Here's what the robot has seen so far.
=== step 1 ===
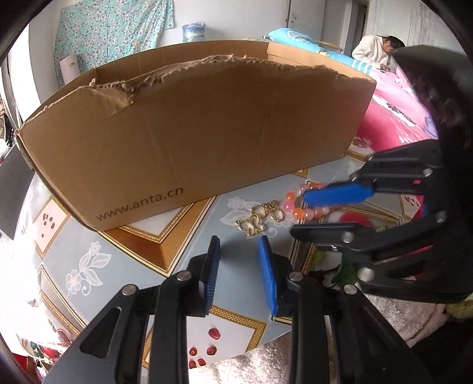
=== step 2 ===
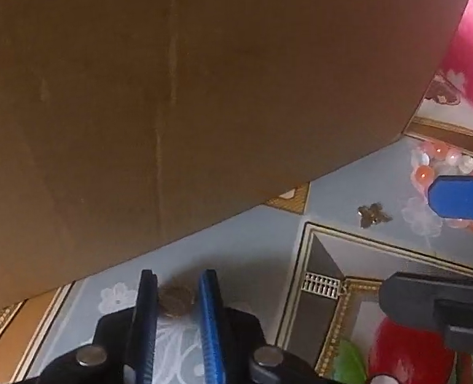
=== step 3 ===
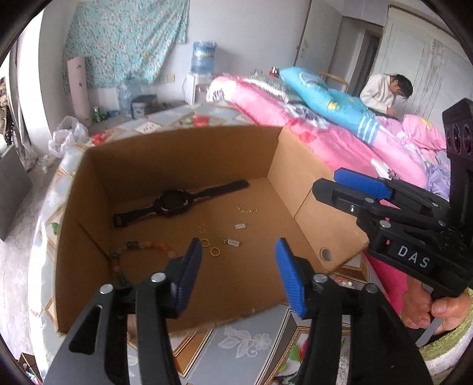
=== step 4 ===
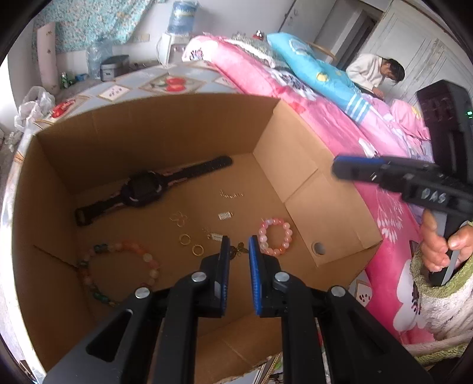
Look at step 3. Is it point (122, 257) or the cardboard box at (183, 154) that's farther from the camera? the cardboard box at (183, 154)
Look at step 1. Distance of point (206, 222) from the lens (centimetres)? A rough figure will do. about 14 centimeters
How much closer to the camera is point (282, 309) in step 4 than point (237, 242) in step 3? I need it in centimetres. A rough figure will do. 18 centimeters
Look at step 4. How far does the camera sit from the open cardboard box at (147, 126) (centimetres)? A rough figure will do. about 17 centimeters
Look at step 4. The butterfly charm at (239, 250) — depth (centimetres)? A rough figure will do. about 21 centimeters
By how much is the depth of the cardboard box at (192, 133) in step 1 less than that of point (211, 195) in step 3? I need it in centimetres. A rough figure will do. 19 centimeters
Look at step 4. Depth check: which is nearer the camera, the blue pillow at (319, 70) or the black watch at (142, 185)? the black watch
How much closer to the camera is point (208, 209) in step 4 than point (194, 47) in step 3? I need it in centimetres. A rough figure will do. 110 centimeters
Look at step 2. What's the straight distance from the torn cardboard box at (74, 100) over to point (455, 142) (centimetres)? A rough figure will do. about 20 centimeters
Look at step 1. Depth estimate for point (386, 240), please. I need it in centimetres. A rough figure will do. about 7 centimeters
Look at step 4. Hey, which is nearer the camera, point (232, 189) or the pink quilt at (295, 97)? point (232, 189)
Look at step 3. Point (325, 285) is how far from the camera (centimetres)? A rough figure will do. about 7 centimeters
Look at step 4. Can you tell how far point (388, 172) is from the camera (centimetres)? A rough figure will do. about 10 centimeters
